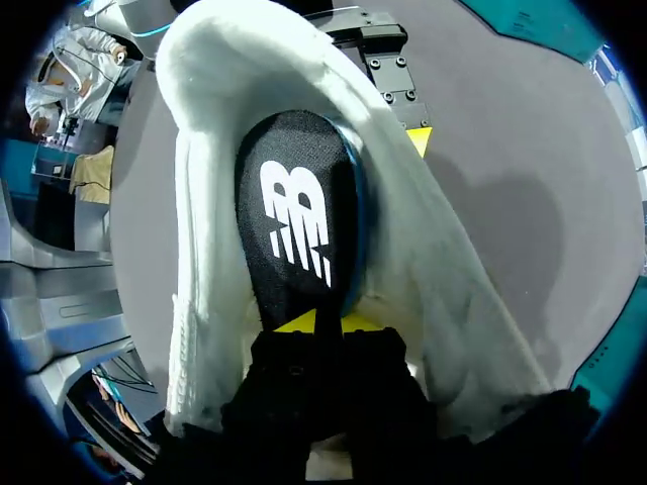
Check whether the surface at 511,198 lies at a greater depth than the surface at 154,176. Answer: No
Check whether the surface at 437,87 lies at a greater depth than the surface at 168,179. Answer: No
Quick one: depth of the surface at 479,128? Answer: Approximately 11.4 centimetres
